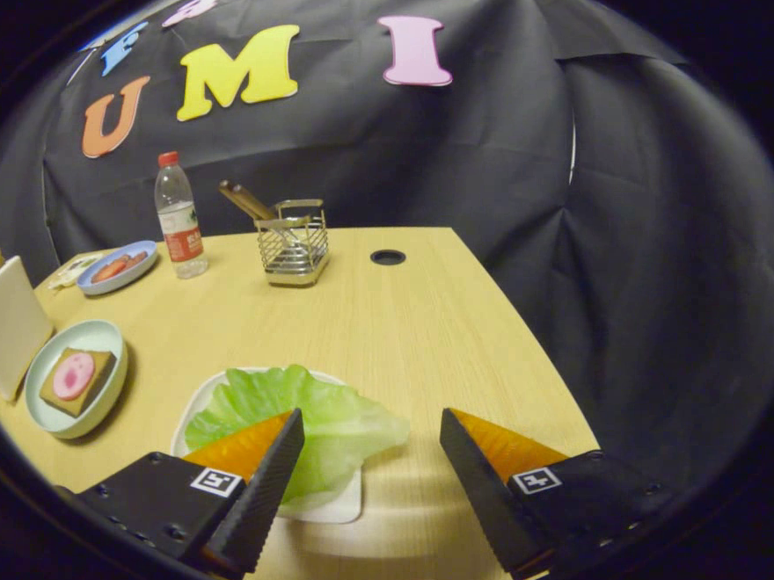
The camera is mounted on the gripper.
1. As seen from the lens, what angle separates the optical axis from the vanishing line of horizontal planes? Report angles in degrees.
33
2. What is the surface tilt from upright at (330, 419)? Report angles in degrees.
87
